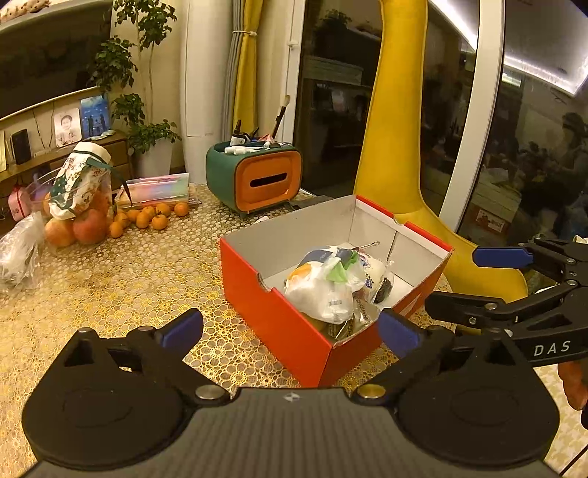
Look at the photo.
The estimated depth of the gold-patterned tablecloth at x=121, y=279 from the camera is 16.3 in.
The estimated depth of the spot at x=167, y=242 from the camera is 20.4 in.
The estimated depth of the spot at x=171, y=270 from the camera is 17.7 in.
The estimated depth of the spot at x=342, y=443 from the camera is 1.7 in.
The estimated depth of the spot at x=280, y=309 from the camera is 10.9 in.
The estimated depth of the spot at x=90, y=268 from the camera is 16.7 in.
